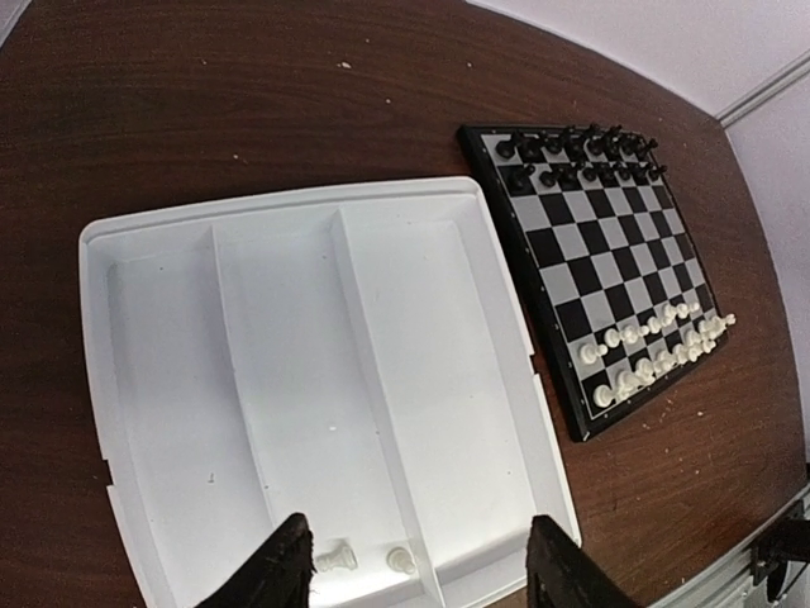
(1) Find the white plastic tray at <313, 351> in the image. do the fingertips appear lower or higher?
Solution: Lower.
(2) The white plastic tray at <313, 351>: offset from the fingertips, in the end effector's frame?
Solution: 6.9cm to the left, 4.2cm down, 16.7cm forward.
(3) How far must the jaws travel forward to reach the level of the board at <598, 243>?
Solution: Approx. 29.8cm.
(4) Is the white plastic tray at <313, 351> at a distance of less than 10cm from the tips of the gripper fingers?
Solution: No.
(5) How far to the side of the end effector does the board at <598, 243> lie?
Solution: 16.2cm to the right.
